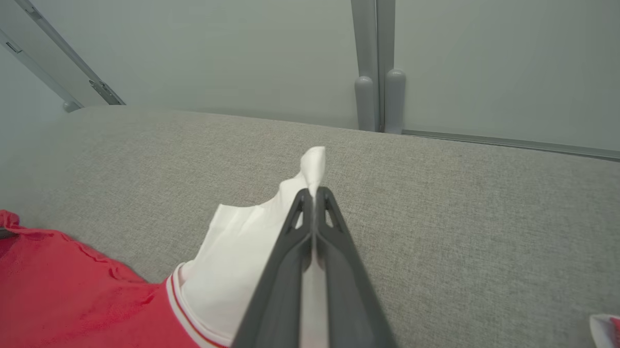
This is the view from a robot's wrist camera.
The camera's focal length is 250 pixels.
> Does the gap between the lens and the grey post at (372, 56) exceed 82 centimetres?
no
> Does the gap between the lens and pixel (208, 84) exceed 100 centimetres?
no
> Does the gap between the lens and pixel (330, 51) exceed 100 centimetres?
no
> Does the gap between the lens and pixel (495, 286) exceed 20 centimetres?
no
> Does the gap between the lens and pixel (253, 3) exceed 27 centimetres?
yes
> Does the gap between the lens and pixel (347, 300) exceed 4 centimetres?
yes
